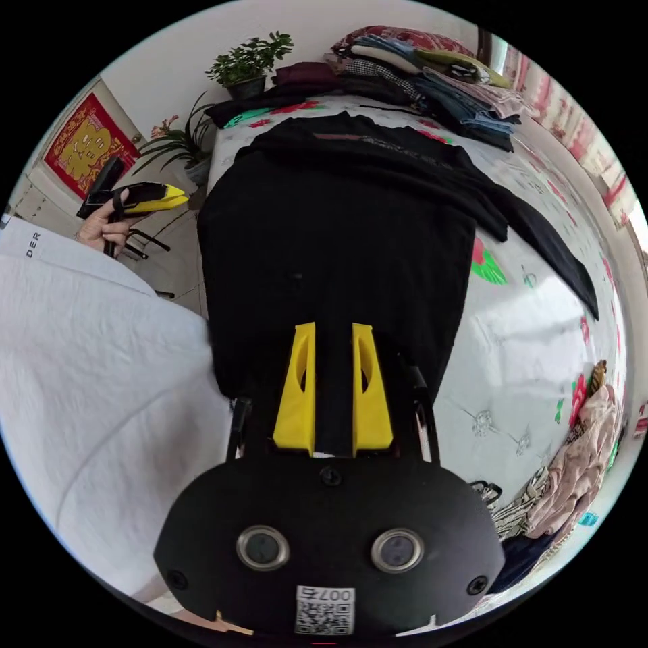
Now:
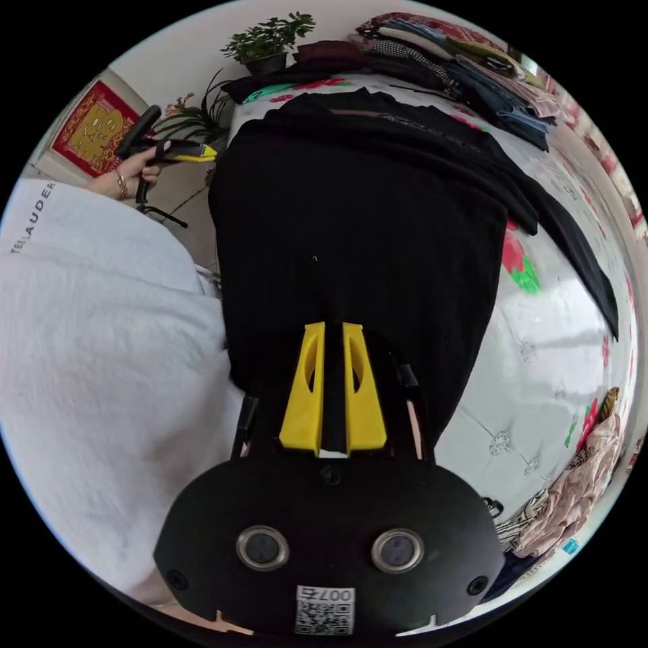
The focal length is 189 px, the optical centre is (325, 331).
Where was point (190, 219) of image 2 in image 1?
[173, 242]
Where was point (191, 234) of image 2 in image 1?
[173, 258]
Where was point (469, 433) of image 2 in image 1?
[448, 415]
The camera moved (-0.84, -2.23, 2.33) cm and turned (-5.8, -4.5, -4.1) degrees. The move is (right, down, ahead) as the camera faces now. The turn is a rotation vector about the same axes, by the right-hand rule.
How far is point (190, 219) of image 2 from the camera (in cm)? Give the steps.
Same point in image 1: (173, 242)
Lens distortion: too large to triangulate
Estimated depth ≈ 127.7 cm
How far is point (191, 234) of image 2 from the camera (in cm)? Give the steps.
Same point in image 1: (173, 258)
Lens distortion: too large to triangulate
Estimated depth ≈ 125.8 cm
